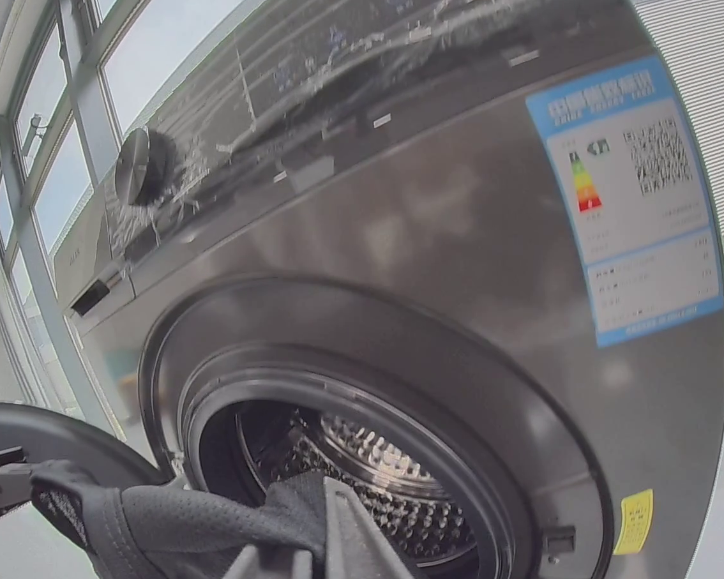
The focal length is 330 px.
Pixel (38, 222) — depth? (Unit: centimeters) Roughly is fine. 169 centimeters
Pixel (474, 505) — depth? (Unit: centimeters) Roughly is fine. 18 centimeters
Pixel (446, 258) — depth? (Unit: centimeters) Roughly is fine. 15 centimeters
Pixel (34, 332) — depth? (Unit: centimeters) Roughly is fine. 200 centimeters
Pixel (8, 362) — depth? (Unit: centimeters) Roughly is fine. 183 centimeters
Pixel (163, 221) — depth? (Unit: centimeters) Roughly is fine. 21 centimeters
